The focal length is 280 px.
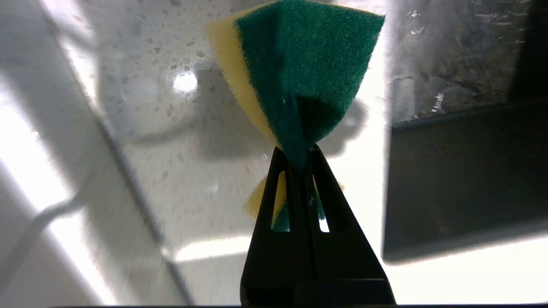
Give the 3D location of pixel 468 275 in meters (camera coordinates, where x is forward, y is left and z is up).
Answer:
(0.241, -0.172, -0.102)

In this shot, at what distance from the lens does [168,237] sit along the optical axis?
0.187 m

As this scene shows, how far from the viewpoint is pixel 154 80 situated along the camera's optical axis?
14.3 cm

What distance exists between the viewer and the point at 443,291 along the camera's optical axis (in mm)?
247

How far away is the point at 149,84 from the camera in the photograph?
143 millimetres

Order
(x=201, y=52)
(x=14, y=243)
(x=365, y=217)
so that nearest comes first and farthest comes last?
(x=14, y=243)
(x=201, y=52)
(x=365, y=217)

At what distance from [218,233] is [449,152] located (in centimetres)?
29.2

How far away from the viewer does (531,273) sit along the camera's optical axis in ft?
0.811

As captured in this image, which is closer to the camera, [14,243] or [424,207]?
[14,243]

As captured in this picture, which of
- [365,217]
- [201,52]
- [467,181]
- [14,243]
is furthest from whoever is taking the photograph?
[467,181]

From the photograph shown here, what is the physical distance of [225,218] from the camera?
0.617 feet

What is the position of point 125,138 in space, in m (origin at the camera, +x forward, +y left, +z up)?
(0.153, 0.082, 0.011)

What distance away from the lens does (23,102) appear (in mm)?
96

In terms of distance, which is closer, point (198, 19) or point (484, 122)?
point (198, 19)

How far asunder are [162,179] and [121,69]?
0.214 ft

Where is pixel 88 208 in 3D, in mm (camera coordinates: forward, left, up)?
(121, 82, -22)

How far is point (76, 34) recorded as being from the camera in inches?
5.01

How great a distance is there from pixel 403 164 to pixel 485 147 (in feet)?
0.350

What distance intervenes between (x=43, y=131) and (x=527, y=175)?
0.391m

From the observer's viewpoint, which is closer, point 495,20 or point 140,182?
point 140,182

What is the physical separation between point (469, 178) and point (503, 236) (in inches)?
3.00

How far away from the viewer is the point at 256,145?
16.7 cm

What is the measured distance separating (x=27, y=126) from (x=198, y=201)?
98 millimetres
